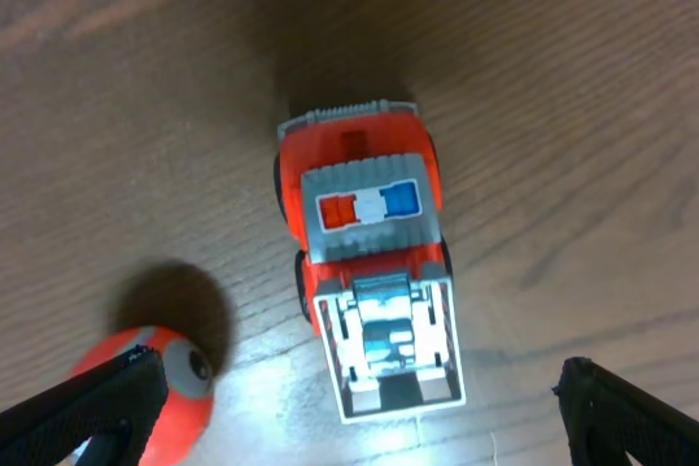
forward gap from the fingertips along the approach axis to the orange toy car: 2 inches.
